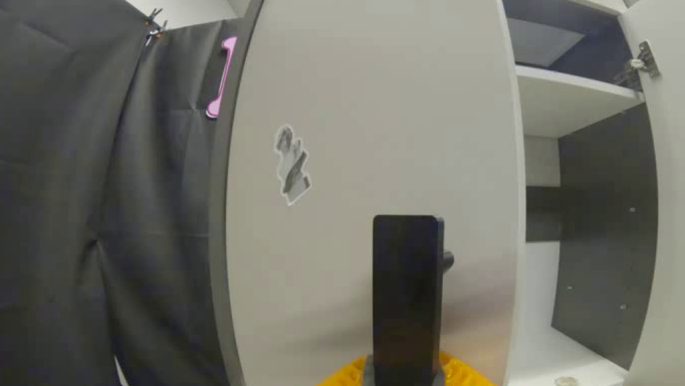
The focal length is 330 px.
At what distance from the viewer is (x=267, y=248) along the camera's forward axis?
220mm

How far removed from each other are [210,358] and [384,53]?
39.50 inches

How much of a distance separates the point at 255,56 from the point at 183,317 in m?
0.868

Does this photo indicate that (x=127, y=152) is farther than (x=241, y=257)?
Yes

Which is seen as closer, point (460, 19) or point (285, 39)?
point (460, 19)

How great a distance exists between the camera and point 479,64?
0.170 m

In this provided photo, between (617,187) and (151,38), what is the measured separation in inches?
53.51

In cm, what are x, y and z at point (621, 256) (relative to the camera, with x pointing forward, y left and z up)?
(32.9, -40.0, -10.4)

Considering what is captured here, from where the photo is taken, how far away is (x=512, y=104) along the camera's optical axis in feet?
0.521

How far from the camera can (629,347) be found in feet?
0.876

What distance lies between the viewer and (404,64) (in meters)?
0.196

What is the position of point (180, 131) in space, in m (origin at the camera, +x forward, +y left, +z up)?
(0.858, 0.488, 0.208)

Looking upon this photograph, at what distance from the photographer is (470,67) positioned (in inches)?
6.82

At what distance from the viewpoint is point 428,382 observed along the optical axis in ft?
0.370

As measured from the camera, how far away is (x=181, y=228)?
83.3cm

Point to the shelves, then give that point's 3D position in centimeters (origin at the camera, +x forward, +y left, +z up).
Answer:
(568, 100), at (33.5, -29.5, 14.7)

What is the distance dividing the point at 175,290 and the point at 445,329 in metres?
0.884

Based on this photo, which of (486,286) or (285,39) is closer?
(486,286)
